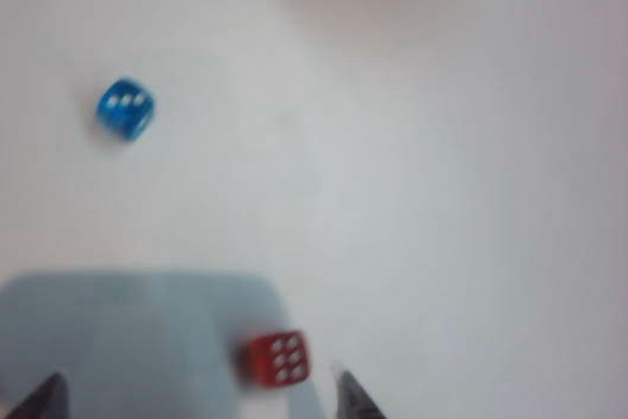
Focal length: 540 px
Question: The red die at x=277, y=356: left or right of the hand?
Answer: Right

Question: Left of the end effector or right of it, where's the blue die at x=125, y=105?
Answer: Left

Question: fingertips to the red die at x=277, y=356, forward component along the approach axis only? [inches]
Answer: 1 inch

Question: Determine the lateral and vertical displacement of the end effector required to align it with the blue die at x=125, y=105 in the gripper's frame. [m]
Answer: Left 0.03 metres, up 0.02 metres

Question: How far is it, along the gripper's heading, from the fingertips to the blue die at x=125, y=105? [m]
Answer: 0.06 metres

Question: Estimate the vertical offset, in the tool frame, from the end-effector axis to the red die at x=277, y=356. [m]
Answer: Down 0.03 metres

